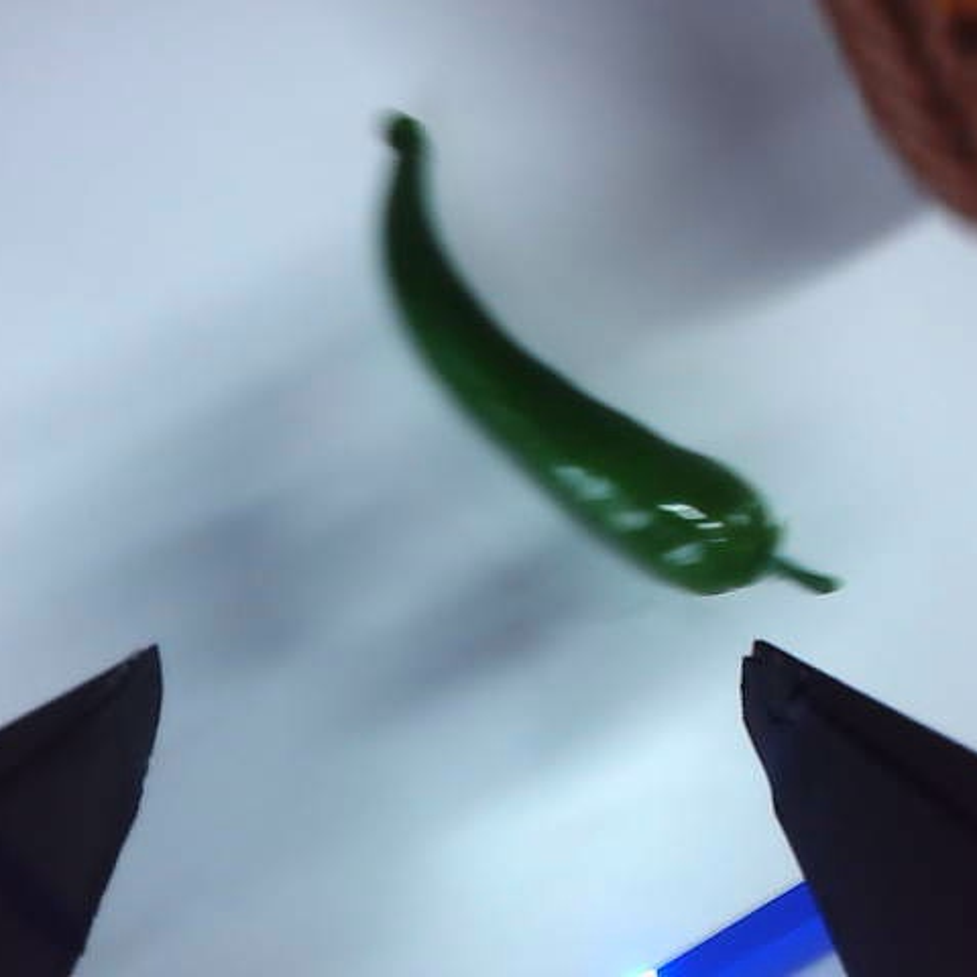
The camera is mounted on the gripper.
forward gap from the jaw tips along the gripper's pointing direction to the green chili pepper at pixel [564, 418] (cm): 10
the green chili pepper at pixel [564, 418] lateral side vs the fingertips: right
